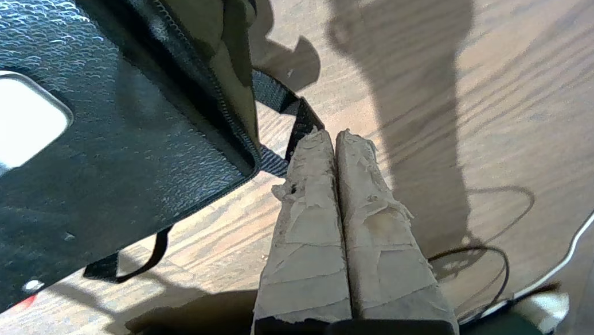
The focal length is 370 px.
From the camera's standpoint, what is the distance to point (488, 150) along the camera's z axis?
455 millimetres

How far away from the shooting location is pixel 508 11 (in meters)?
0.33

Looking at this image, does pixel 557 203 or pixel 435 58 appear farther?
pixel 557 203

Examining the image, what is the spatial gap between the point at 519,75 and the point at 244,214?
1.093ft

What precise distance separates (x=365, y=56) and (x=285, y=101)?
0.08 meters

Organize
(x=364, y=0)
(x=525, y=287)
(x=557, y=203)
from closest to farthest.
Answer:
(x=364, y=0) → (x=557, y=203) → (x=525, y=287)

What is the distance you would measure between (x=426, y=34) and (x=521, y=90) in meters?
0.15

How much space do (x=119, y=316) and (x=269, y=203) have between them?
0.29m

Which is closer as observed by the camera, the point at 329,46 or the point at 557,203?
the point at 329,46

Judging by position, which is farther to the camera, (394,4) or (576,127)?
(576,127)

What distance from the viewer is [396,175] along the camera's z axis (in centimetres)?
44.5

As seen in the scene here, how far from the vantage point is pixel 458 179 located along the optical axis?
482 millimetres

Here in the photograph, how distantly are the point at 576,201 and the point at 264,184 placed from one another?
21.07 inches

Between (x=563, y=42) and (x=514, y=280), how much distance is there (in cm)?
56.9

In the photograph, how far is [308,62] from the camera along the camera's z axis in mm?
316

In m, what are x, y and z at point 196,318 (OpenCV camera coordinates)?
(-0.153, 0.230, 0.563)

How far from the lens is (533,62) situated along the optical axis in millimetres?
375

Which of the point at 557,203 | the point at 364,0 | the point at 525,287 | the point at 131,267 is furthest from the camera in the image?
the point at 525,287

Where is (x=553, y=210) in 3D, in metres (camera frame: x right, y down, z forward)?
(0.424, 0.070, 0.603)

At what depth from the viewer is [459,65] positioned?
1.168 ft

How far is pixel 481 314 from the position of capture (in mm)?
852

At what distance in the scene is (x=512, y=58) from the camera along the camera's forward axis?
0.36 meters

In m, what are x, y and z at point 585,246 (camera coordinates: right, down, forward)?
(0.571, 0.157, 0.720)
